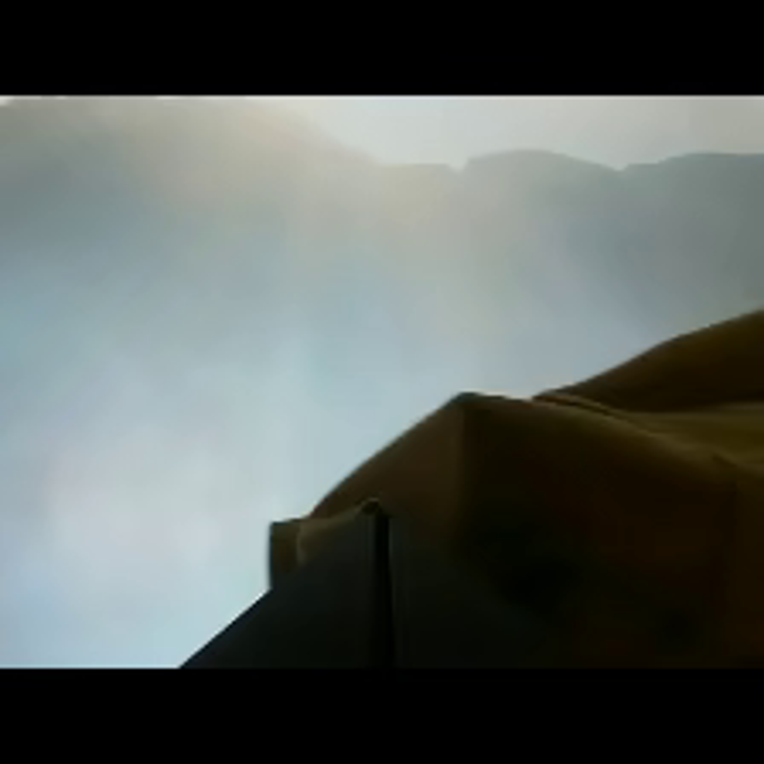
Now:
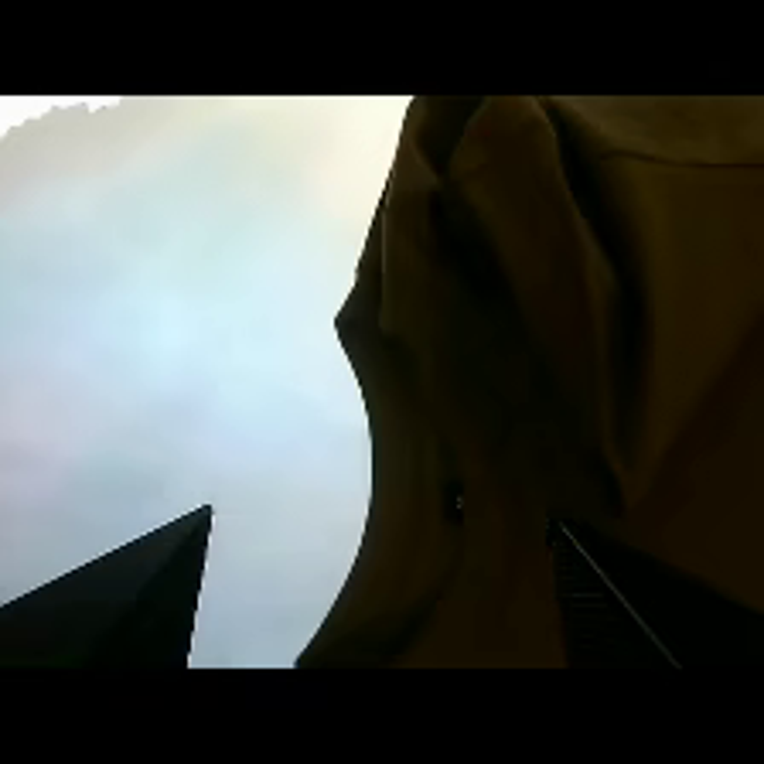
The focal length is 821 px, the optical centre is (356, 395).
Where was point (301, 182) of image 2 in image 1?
[202, 154]
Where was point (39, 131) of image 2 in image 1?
out of view
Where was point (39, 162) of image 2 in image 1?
out of view
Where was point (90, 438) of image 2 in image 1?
out of view
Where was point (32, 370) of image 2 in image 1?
out of view
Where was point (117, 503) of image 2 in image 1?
out of view
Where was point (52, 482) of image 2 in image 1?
out of view
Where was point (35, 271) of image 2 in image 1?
out of view
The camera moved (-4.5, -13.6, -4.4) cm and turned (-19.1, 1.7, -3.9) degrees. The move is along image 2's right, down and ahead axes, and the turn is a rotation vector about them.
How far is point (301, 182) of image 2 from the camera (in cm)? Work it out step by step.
Same point in image 1: (202, 154)
Lens distortion: small
Without the rotation = (202, 154) rotated by (19.1, -1.7, 3.9) degrees = (177, -206)
Parallax in y = -206 - 182 = -388 px
Pixels from centre = -206 - 395 = -601 px
Depth = (focal length × move down - pixels from centre × move ahead) / parallax = (821 × (-13.6) - (-601) × (-4.4)) / (-388) = (-11165.6 - 2644.4) / (-388) = -13810 / (-388) = 35.6 cm
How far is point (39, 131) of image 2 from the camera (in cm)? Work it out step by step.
Same point in image 1: out of view, so can't triangulate
Depth ≈ 34.3 cm
